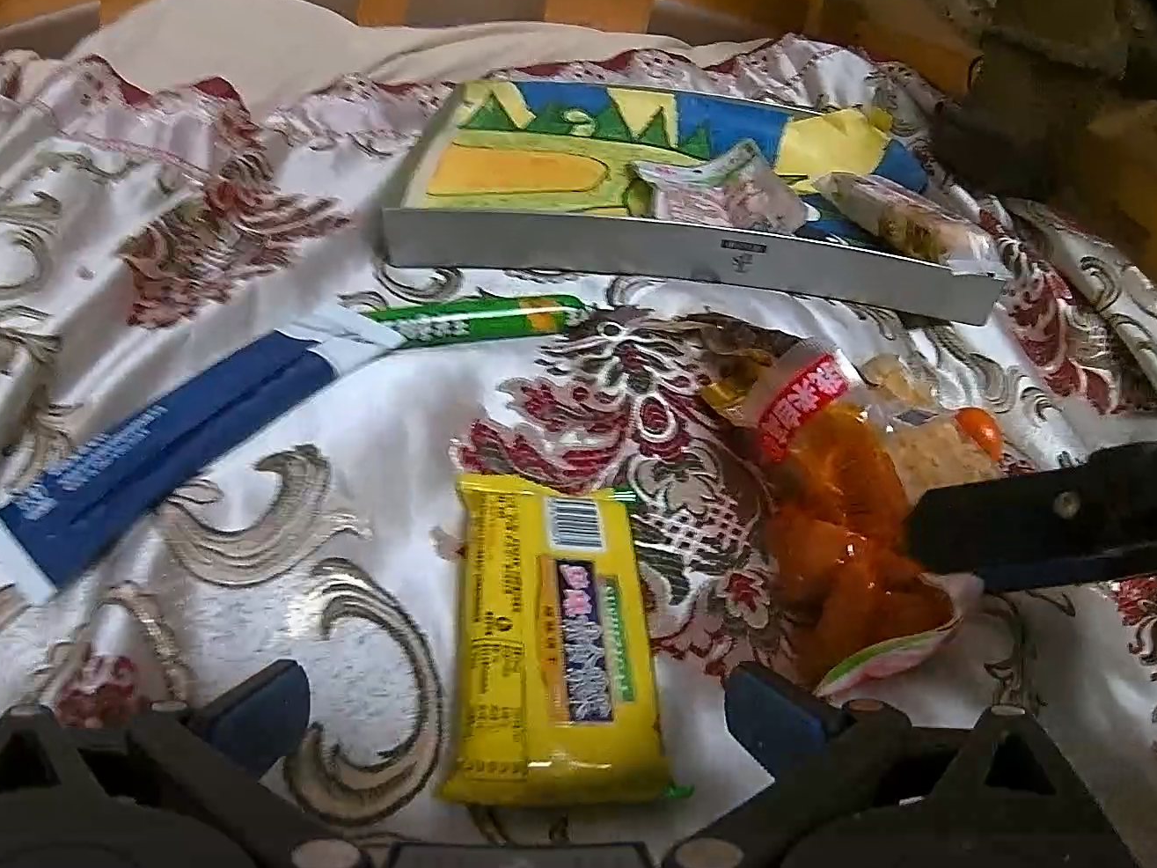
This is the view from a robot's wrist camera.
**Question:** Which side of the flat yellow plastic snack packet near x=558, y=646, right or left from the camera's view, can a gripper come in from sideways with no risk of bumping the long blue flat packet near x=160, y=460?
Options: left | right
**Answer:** right

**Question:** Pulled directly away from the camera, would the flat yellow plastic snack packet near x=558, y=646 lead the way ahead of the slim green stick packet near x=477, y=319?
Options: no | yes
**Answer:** no

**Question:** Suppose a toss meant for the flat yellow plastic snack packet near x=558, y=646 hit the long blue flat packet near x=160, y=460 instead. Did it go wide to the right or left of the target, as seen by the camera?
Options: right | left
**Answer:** left

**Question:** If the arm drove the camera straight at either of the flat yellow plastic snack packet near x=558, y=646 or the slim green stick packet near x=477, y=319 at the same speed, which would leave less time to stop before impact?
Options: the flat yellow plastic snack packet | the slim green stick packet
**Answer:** the flat yellow plastic snack packet

